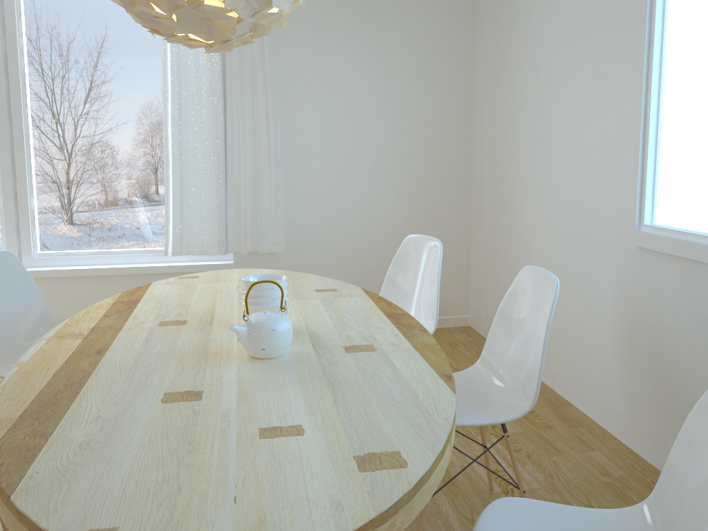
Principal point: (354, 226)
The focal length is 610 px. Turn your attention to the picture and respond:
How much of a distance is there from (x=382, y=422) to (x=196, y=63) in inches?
125

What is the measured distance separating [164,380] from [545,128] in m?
2.53

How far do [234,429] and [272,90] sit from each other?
3067 mm

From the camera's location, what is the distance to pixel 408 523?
3.41 ft

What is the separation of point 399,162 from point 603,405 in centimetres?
211

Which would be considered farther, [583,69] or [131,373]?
[583,69]

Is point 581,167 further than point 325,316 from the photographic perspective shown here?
Yes

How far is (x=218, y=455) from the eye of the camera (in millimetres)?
1149

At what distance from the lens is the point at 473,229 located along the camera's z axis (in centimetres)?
440

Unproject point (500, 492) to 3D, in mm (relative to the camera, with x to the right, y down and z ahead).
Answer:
(559, 1011, 2329)

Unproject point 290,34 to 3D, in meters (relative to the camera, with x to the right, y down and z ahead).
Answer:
(-0.42, -1.27, 4.06)

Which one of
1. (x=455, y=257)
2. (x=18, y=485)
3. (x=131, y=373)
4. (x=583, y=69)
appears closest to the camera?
(x=18, y=485)

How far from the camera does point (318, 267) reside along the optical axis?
169 inches

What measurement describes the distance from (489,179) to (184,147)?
2.01 meters

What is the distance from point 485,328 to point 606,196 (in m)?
1.69

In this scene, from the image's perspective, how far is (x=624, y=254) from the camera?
2.68m

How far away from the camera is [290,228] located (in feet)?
13.8

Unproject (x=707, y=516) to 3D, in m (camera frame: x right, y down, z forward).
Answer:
(0.64, 0.53, 1.11)

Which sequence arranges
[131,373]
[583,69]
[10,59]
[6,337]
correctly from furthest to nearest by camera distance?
[10,59], [583,69], [6,337], [131,373]

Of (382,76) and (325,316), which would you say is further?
(382,76)

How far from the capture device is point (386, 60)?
13.8ft

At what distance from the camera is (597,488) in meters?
2.36

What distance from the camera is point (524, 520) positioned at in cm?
138
